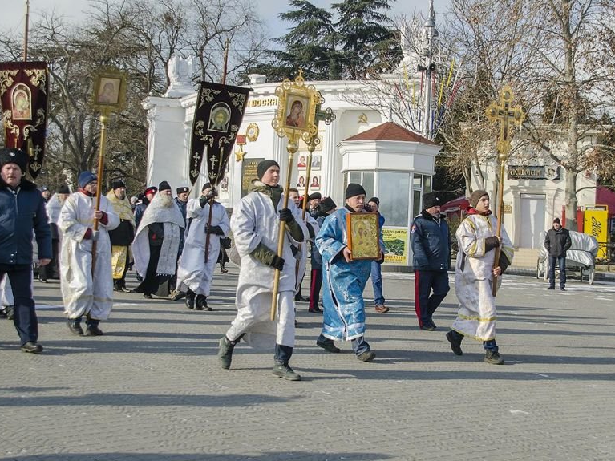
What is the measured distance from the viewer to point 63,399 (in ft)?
22.1

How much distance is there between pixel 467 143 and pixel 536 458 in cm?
2912

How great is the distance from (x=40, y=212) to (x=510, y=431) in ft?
16.5

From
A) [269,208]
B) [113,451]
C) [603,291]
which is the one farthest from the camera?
[603,291]

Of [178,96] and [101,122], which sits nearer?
[101,122]

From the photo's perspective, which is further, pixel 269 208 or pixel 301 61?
pixel 301 61

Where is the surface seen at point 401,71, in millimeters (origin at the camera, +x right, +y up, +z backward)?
(3985, 6743, -39849)

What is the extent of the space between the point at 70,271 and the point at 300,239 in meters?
3.20

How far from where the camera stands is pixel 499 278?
33.1ft

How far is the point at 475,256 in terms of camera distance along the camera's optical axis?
376 inches

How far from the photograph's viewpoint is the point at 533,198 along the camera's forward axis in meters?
43.8

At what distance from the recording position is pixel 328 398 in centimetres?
726

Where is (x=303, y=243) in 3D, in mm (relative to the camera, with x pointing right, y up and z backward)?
(-36, -117, -8532)

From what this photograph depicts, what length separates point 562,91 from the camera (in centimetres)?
3107

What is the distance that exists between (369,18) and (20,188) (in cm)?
4862

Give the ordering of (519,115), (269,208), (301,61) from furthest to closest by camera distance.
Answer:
(301,61) > (519,115) > (269,208)

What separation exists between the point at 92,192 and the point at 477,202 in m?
4.21

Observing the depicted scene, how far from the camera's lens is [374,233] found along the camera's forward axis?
965 cm

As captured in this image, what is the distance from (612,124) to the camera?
34206 millimetres

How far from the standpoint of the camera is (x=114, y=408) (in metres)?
6.54

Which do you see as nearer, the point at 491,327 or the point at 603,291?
the point at 491,327

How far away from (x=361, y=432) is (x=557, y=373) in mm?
3675

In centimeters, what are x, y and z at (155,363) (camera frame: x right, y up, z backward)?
(-138, -121, -855)
